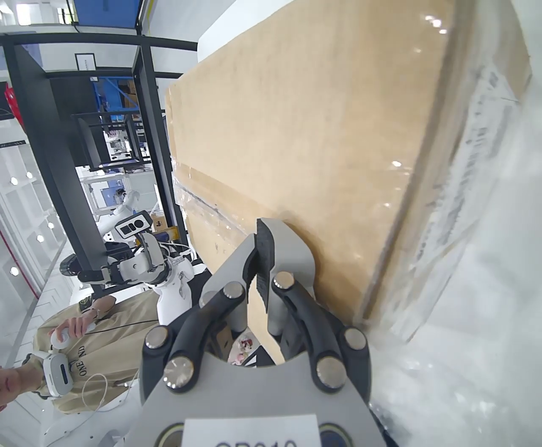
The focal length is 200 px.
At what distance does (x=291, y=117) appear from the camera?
8.8 cm

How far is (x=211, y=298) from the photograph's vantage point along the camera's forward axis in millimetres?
80

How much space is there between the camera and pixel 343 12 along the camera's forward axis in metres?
0.06

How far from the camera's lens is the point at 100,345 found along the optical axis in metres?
0.83

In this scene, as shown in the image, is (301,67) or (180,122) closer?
(301,67)

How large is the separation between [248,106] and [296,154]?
0.05 meters

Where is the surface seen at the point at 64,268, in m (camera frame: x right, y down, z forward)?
(-1.346, 0.290, 1.333)

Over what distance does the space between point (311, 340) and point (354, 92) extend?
0.08 meters

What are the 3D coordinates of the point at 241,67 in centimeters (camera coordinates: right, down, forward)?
(-1.2, -8.5, 10.6)

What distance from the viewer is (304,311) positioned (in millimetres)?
71

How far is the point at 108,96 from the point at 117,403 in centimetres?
328.8

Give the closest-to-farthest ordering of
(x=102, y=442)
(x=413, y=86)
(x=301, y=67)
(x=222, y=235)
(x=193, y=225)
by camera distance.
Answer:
1. (x=413, y=86)
2. (x=301, y=67)
3. (x=222, y=235)
4. (x=193, y=225)
5. (x=102, y=442)

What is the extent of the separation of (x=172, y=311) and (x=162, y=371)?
546 millimetres

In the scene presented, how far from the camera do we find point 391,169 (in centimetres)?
6.1

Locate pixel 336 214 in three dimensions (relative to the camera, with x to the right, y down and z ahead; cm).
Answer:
(2.9, -0.4, 8.1)

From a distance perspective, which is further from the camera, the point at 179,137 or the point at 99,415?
the point at 99,415

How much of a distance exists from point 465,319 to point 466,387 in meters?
0.08

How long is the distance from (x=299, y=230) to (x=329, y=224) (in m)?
0.02

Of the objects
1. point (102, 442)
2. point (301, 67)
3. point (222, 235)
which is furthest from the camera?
point (102, 442)

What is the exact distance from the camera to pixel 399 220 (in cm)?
6.3

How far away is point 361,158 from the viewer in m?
0.07

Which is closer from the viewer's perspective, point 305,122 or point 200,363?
point 200,363

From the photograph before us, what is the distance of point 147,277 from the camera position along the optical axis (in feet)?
1.32
